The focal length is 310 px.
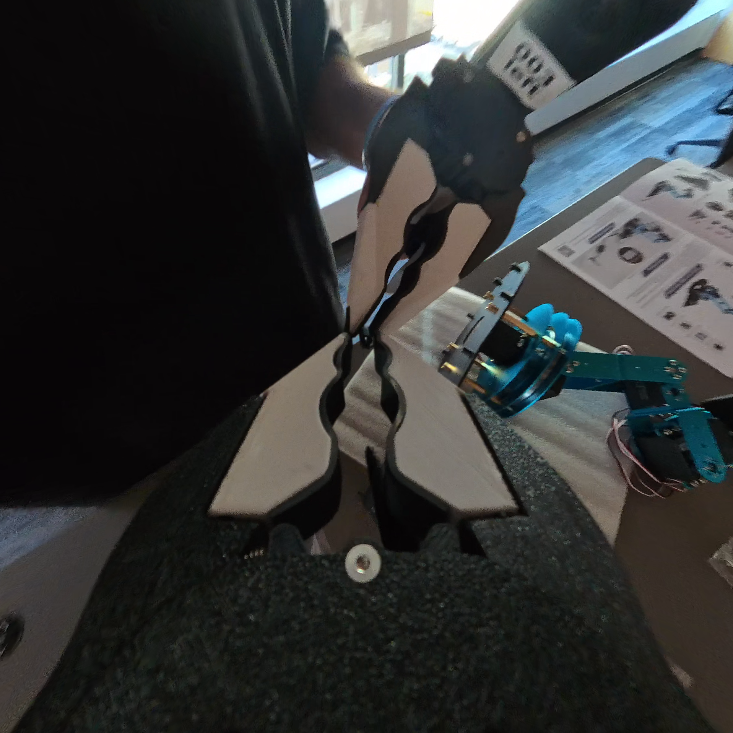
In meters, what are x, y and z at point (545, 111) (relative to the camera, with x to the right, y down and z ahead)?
(1.342, -1.906, 2.310)

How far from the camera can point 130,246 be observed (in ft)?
0.663

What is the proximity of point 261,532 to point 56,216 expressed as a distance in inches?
9.18

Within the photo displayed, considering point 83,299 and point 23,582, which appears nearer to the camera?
point 83,299

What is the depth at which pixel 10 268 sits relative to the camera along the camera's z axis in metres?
0.180

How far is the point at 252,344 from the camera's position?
0.315 m

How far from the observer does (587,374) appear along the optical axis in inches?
11.45

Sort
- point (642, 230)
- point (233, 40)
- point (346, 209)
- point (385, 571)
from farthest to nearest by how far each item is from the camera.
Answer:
point (346, 209) > point (642, 230) > point (233, 40) > point (385, 571)

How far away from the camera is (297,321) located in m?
0.340

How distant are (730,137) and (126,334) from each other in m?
1.823

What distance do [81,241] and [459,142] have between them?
234mm

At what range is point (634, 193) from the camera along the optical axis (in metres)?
0.532

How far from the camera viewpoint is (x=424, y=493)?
67 mm

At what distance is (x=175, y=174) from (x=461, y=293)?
36.2 centimetres

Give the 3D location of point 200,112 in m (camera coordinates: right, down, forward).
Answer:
(-0.090, -0.138, 0.168)

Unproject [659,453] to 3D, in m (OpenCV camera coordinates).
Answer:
(0.291, 0.087, 0.305)

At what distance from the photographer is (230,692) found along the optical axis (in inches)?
1.53

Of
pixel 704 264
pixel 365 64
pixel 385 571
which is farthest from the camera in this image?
pixel 365 64

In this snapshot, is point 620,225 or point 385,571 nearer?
point 385,571

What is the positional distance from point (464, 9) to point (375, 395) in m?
2.549

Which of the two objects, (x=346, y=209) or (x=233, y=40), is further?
(x=346, y=209)

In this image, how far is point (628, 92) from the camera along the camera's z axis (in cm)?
277.8

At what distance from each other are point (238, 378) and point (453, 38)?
2569mm
